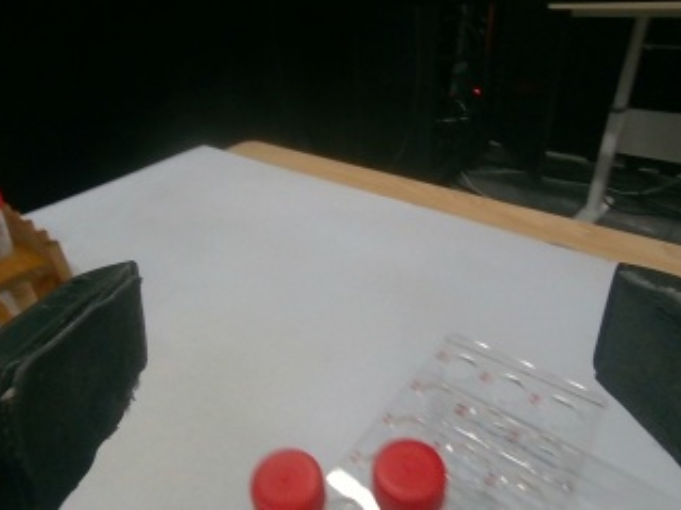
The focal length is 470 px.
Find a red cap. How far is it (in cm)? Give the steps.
Pixel: (287, 483)
Opposite edges: (252, 480), (321, 480)
Size in the image = 321 − 252 = 69 px
Actual size ≈ 1.9 cm
Distance = focal length × actual size / size in the image = 470 × 1.9 / 69 = 12.9 cm
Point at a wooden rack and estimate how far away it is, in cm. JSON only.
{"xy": [9, 280], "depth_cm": 30.7}
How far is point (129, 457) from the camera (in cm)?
28.3
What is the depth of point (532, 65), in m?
1.681
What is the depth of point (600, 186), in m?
1.597
